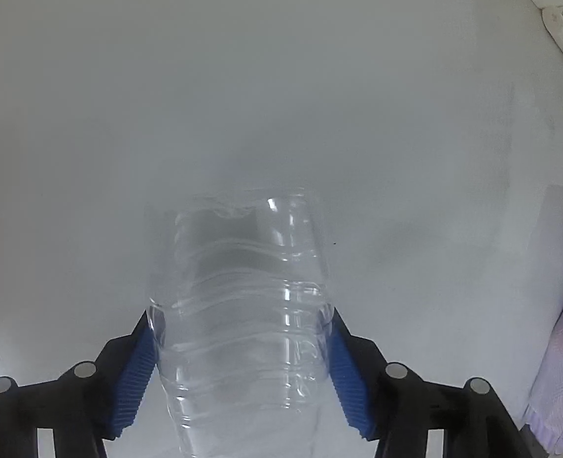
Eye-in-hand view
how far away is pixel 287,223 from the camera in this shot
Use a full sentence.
Pixel 287,223 lies at roughly 0.13 metres from the camera.

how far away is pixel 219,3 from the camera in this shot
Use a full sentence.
Pixel 219,3 lies at roughly 0.11 metres from the camera.

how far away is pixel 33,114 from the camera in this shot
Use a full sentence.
Pixel 33,114 lies at roughly 0.09 metres from the camera.

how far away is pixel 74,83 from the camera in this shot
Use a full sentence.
Pixel 74,83 lies at roughly 0.10 metres from the camera.

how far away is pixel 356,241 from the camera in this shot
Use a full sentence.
Pixel 356,241 lies at roughly 0.14 metres from the camera.

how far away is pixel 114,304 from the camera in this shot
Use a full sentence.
Pixel 114,304 lies at roughly 0.12 metres from the camera.

